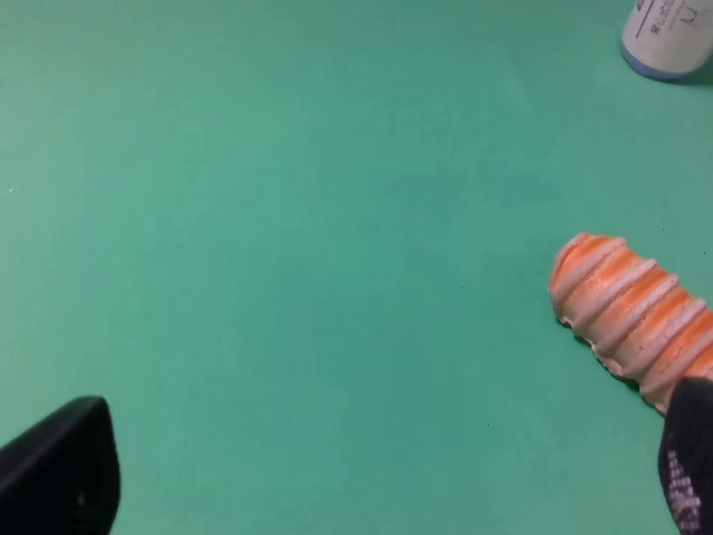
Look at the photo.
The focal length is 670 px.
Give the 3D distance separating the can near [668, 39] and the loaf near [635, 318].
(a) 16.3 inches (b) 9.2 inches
b
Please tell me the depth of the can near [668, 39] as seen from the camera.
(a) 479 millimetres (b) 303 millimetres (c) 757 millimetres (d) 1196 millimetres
a
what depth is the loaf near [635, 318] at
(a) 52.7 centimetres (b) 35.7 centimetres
b
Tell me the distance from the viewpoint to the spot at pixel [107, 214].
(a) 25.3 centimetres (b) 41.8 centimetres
b
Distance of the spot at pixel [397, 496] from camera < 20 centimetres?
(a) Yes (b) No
b
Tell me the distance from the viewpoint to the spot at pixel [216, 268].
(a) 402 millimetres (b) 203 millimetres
a
